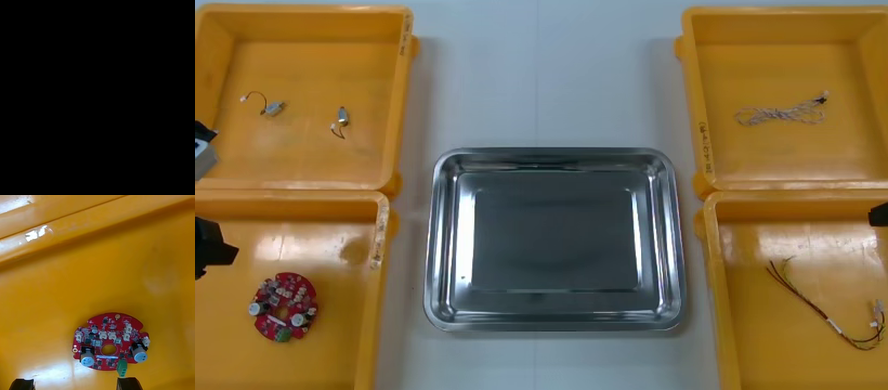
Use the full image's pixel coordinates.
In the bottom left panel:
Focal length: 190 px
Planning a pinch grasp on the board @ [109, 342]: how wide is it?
About 8.8 cm across.

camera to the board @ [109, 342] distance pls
About 22.6 cm.

